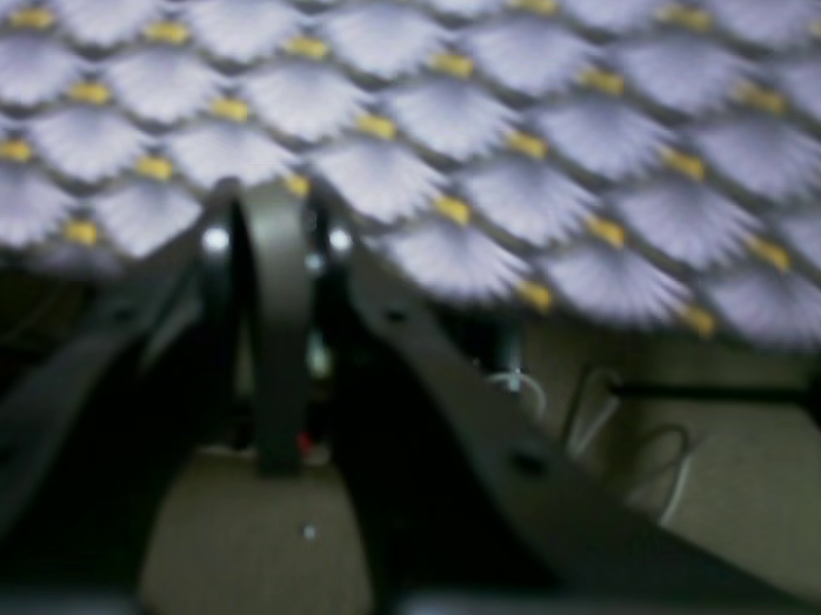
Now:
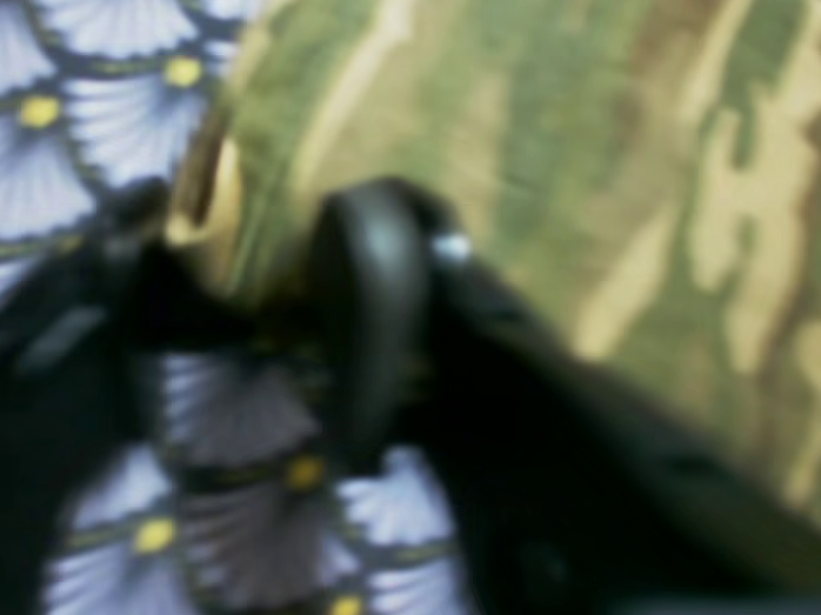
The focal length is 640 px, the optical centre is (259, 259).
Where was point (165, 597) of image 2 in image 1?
[62, 49]
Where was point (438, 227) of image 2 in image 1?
on the gripper
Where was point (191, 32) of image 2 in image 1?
out of view
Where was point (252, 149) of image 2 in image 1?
out of view
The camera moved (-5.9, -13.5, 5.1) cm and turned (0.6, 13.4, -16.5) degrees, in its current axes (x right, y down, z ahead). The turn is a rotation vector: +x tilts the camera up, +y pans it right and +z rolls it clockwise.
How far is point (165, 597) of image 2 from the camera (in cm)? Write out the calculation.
In image 1: (62, 49)
Lens distortion: small
Corrected for the turn = (62, 49) rotated by (-0.6, -13.4, 16.5) degrees = (-37, -37)
Disparity in y = -37 - 597 = -634 px
Pixels from centre = -37 - 259 = -296 px
Depth = (focal length * move down - pixels from centre * move ahead) / disparity = (640 * (-13.5) - (-296) * 5.1) / (-634) = (-8640 - (-1509.6)) / (-634) = -7130.4 / (-634) = 11.2 cm
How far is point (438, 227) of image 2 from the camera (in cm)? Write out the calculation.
In image 1: it moves with the camera, so can't triangulate
Depth ≈ 9.0 cm
